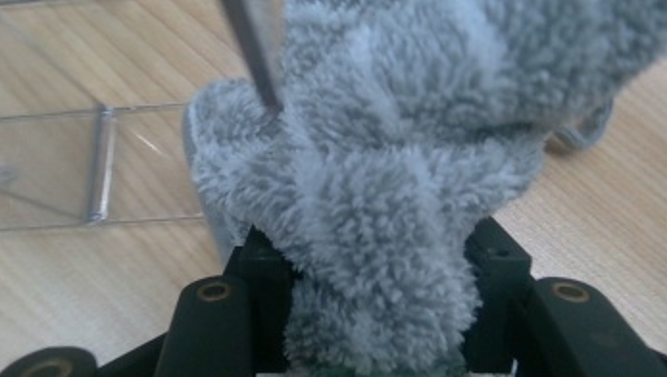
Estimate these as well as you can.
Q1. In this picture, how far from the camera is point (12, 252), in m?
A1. The depth is 0.148 m.

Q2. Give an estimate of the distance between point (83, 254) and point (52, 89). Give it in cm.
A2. ~7.1 cm

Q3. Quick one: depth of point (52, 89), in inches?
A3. Close to 6.6 in.

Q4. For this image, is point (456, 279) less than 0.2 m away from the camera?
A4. Yes.

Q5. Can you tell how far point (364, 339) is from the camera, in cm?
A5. I'd say 7.9 cm.

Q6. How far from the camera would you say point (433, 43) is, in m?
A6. 0.077 m from the camera.

